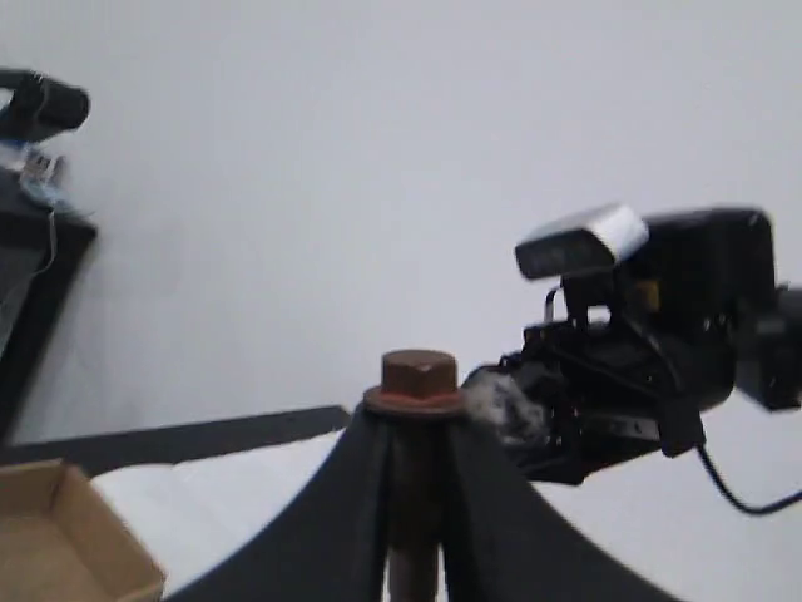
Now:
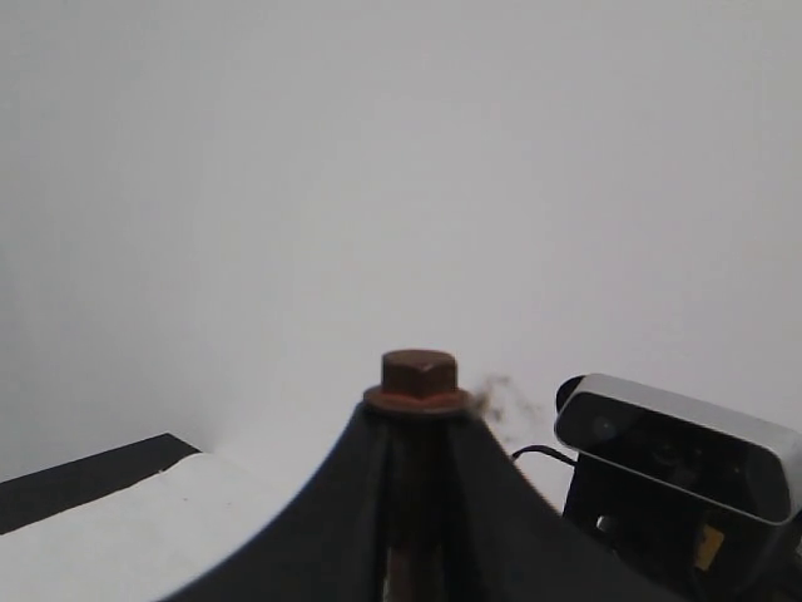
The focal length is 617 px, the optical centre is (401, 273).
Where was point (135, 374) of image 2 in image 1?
[318, 351]
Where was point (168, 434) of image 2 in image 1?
[338, 406]
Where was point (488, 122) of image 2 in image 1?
[647, 130]
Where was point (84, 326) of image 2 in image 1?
[281, 308]
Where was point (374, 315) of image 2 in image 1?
[527, 311]
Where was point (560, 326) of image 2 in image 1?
hidden
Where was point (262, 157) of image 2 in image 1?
[434, 166]
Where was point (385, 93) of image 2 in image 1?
[548, 106]
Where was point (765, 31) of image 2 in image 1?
out of view
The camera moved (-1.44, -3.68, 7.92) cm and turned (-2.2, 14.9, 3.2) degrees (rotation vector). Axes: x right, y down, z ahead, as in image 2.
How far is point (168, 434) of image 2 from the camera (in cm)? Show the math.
Same point in image 1: (338, 406)
Lens distortion: small
Corrected for the turn = (338, 406) rotated by (2.2, -14.9, -3.2) degrees = (176, 397)
Disparity in y = 397 - 434 = -37 px
Pixels from centre = 397 - 273 = 124 px
Depth = (focal length * move down - pixels from centre * move ahead) / disparity = (617 * (-3.68) - 124 * 7.92) / (-37) = (-2270.56 - 982.08) / (-37) = -3252.64 / (-37) = 87.9 cm
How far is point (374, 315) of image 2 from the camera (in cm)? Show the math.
Same point in image 1: (527, 311)
Lens distortion: small
Corrected for the turn = (527, 311) rotated by (2.2, -14.9, -3.2) degrees = (366, 284)
Disparity in y = 284 - 315 = -31 px
Pixels from centre = 284 - 273 = 11 px
Depth = (focal length * move down - pixels from centre * move ahead) / disparity = (617 * (-3.68) - 11 * 7.92) / (-31) = (-2270.56 - 87.12) / (-31) = -2357.68 / (-31) = 76.1 cm
